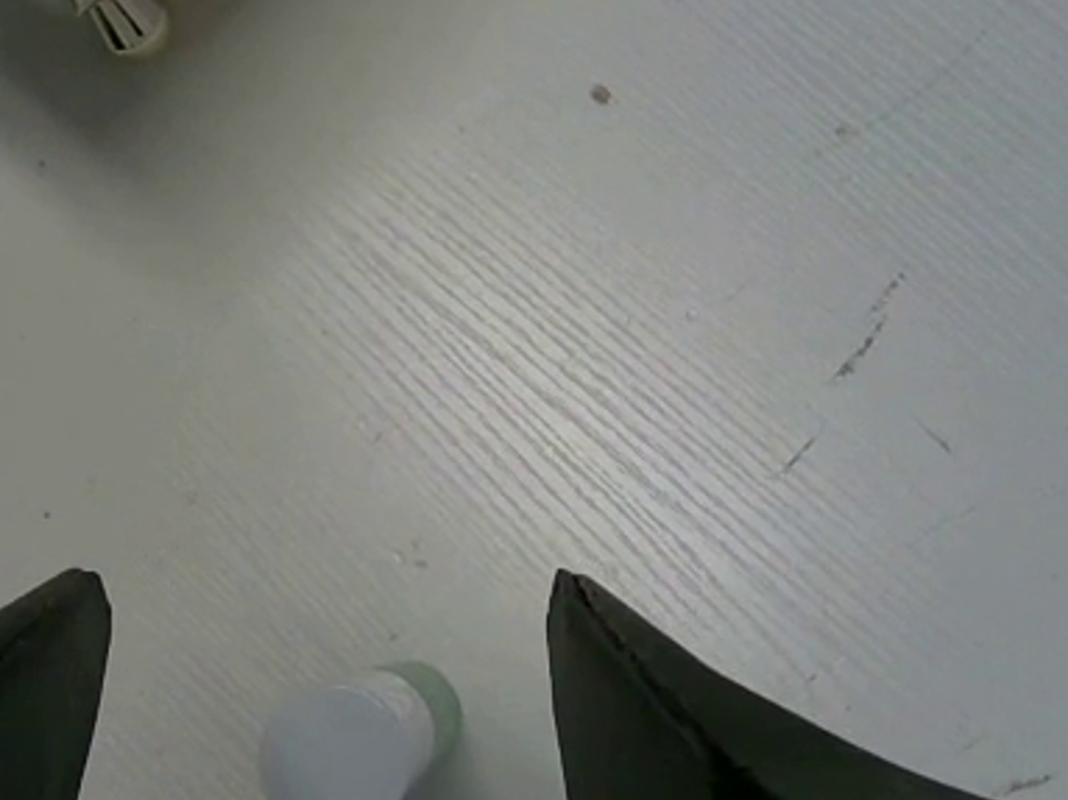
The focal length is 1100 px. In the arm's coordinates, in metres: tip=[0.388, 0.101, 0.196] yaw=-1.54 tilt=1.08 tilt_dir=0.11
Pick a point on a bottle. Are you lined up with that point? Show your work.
Bottle: at (349, 748)
Going straight down, the gripper lands at: (443, 644)
Gap right in the image ≈ -0.008 m
Gap up in the image ≈ -0.024 m
Image right, in the arm's axes = (cos(yaw), sin(yaw)) = (cos(-1.54), sin(-1.54)) = (0.031, -1.000)
Image up, in the arm's axes = (-sin(yaw), cos(yaw)) = (1.000, 0.031)
Move = gap right × image right + gap up × image up = -0.008 × (0.031, -1.000) + (-0.024) × (1.000, 0.031) = (-0.024, 0.007) m
Target = tip + move = (0.388, 0.101) + (-0.024, 0.007) = (0.364, 0.108) m
Distance to move = √((-0.024)² + 0.007²) = 0.025 m
Lined up (within 0.02 m)? 0.025 ≥ 0.02, so no
